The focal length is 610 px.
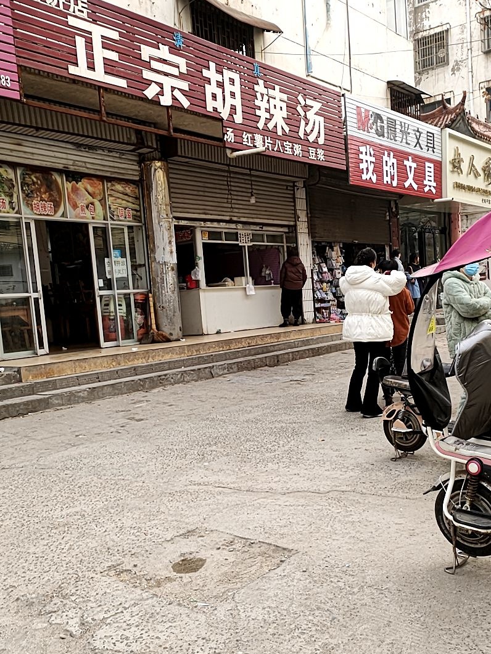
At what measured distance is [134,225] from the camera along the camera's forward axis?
38.1ft

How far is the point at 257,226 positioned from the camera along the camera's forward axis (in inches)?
563

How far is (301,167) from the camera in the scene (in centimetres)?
1471

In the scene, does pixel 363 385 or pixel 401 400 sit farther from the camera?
pixel 363 385

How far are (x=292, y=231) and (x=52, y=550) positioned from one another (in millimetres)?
12244

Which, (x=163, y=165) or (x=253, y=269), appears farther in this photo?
(x=253, y=269)

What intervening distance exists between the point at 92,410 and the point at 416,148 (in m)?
11.3

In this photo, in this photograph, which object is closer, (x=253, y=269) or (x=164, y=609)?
(x=164, y=609)

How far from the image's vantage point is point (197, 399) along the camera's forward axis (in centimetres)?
828

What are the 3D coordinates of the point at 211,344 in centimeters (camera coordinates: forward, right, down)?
(1099, -60, 32)

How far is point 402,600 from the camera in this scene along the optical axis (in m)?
2.81

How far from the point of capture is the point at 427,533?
11.7ft

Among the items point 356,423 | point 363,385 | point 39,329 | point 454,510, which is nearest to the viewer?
point 454,510

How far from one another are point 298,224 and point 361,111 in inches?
117

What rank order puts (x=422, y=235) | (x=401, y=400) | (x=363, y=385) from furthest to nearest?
(x=422, y=235) > (x=363, y=385) > (x=401, y=400)

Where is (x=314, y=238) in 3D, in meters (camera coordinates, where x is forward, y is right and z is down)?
(15.75, 1.77, -2.25)

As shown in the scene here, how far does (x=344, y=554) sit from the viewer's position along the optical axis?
3.34m

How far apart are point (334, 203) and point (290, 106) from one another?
5201mm

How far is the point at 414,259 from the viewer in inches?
656

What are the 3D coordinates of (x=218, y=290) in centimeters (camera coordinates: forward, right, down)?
(1313, -56, -78)

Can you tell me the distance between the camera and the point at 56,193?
10.4m

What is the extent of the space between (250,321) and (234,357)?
3.18 meters

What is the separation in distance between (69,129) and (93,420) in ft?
17.4
